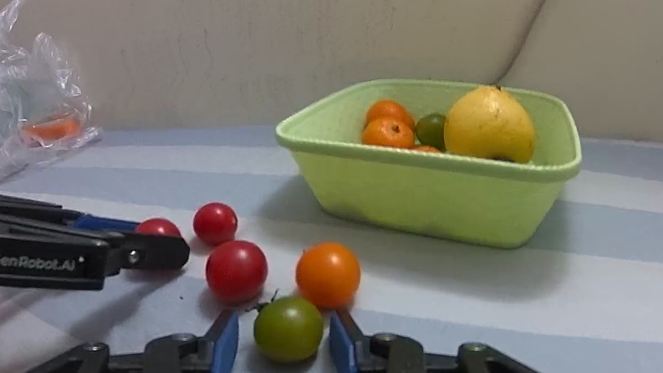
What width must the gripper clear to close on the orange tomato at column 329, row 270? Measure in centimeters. approximately 3 cm
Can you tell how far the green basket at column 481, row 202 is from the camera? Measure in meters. approximately 0.18 m
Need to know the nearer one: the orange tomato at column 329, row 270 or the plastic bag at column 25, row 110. the orange tomato
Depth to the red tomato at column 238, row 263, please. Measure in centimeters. approximately 19 cm
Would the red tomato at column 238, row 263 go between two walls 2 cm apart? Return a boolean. false
